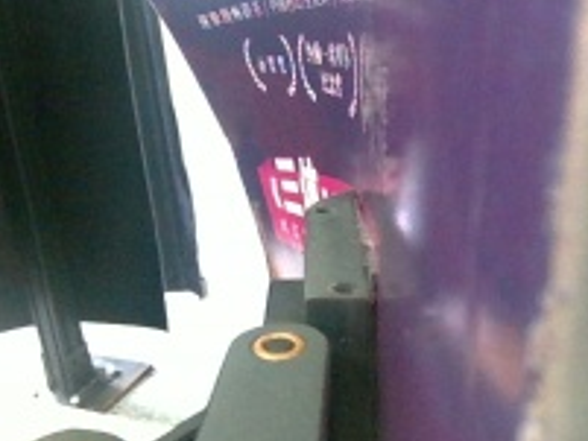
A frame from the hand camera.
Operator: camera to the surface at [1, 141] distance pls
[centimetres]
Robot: approximately 148.1 centimetres
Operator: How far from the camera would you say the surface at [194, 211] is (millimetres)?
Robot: approximately 2005 millimetres
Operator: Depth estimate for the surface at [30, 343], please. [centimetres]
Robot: approximately 171.1 centimetres
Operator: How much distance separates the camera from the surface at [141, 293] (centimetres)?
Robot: approximately 161.4 centimetres
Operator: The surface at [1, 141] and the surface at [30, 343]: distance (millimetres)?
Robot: approximately 554 millimetres
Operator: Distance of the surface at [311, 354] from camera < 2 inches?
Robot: no
